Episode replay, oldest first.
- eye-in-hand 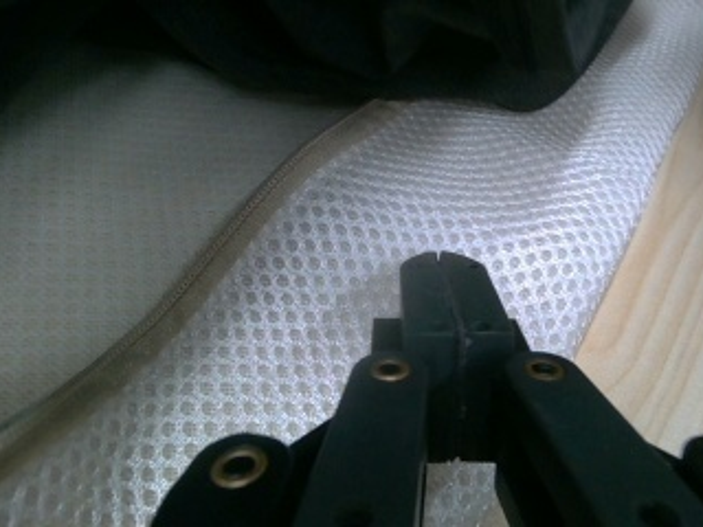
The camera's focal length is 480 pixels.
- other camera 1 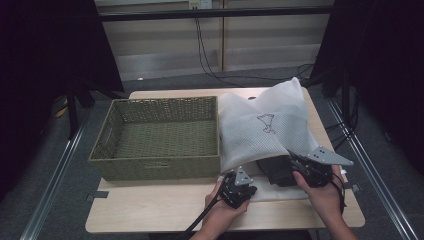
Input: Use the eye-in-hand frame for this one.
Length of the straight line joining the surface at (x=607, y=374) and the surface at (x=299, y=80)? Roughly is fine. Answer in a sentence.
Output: As the crow flies, the surface at (x=607, y=374) to the surface at (x=299, y=80) is 12 centimeters.
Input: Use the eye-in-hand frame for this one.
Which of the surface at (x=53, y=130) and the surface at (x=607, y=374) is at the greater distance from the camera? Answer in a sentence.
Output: When the surface at (x=53, y=130) and the surface at (x=607, y=374) are compared by camera distance, the farther is the surface at (x=53, y=130).
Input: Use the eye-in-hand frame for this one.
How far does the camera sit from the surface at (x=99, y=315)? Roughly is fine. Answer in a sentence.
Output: The distance from the camera to the surface at (x=99, y=315) is 10 centimeters.
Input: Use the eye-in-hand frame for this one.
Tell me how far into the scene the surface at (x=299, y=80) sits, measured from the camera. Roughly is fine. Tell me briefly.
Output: The camera depth at the surface at (x=299, y=80) is 15 centimeters.
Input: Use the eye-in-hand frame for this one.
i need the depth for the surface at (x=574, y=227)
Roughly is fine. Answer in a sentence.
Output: The photo places the surface at (x=574, y=227) at a depth of 12 centimeters.
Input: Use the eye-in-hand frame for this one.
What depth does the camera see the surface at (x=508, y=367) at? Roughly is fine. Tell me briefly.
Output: The surface at (x=508, y=367) is at a depth of 7 centimeters.
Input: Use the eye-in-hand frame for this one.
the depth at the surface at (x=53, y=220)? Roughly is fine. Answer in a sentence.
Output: Relative to the camera, the surface at (x=53, y=220) sits at a depth of 12 centimeters.
